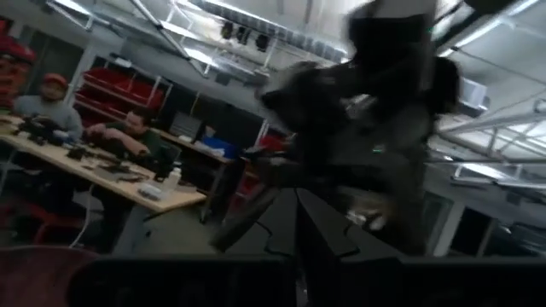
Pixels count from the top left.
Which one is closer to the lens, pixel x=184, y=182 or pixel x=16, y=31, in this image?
pixel x=184, y=182
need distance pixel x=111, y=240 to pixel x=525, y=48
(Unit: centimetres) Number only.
404
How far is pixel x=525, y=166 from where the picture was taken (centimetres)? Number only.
432
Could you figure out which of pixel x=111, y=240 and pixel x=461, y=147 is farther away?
pixel x=461, y=147
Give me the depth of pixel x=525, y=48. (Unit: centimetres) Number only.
256
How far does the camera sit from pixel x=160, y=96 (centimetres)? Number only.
414
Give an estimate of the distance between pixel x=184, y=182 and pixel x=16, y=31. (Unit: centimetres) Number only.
419
